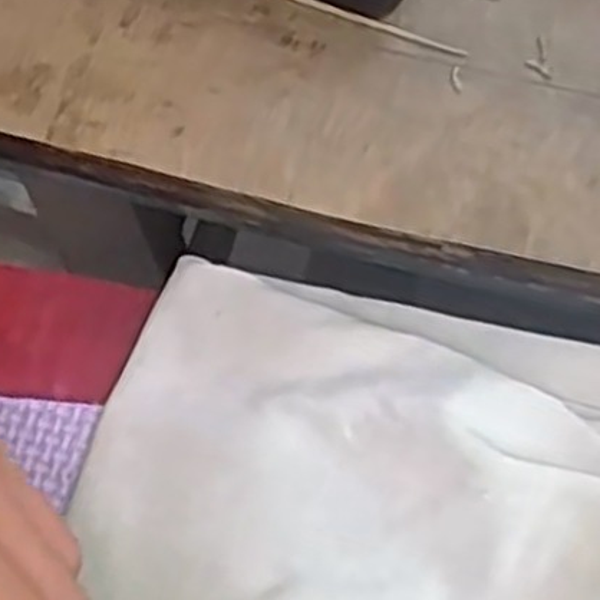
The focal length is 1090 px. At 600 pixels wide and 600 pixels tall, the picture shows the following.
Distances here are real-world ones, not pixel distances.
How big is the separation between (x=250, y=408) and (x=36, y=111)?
0.319 feet

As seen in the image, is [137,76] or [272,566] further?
[137,76]

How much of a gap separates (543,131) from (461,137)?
0.071ft

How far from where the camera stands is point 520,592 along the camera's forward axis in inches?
9.86

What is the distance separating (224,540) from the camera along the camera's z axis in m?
0.263

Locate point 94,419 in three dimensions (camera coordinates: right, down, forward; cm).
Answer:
(-5.3, 3.0, 28.0)

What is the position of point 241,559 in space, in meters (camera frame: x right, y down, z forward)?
(-0.014, 0.060, 0.262)

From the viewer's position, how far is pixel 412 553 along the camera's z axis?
258 millimetres

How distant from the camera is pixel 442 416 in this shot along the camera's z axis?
0.872 feet

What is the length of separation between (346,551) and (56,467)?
74 mm

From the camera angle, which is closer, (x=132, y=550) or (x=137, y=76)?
(x=132, y=550)

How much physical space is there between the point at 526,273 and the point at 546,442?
4.2 cm

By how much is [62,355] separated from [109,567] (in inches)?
2.41

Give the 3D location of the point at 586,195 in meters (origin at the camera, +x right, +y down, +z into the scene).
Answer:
(0.072, -0.027, 0.279)

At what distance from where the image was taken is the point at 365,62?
29.6cm

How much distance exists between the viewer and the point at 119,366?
29.1cm

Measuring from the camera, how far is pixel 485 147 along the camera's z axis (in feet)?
0.935

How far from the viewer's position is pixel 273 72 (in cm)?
29.3

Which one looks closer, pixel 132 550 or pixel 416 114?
pixel 132 550

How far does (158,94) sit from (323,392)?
90 millimetres

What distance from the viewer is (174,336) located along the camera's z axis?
0.289 meters
